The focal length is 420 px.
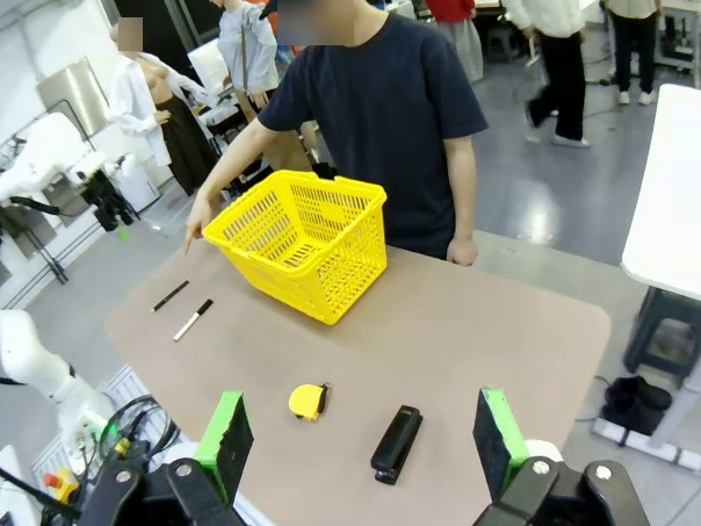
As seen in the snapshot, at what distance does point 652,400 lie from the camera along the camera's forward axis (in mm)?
1054

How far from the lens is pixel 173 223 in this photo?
3399mm

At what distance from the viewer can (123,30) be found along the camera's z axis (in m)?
2.047

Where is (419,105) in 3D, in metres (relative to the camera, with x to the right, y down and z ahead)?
(0.132, -0.303, 0.768)

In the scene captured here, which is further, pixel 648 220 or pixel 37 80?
pixel 37 80

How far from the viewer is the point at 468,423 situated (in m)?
0.599

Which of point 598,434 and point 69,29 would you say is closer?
point 598,434

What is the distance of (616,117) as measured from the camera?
253.6 centimetres

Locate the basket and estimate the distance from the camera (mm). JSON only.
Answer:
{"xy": [301, 240], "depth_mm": 1090}

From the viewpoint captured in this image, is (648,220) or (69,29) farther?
(69,29)

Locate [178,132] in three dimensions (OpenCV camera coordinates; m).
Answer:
(-1.102, -0.836, 2.479)

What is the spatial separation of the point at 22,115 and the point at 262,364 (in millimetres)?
3907

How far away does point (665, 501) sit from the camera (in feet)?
2.939

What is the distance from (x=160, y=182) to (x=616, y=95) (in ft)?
14.227

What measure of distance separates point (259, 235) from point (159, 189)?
360.7 centimetres

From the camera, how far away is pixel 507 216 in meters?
2.244

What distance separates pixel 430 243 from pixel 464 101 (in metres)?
0.363

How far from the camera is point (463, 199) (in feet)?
2.929
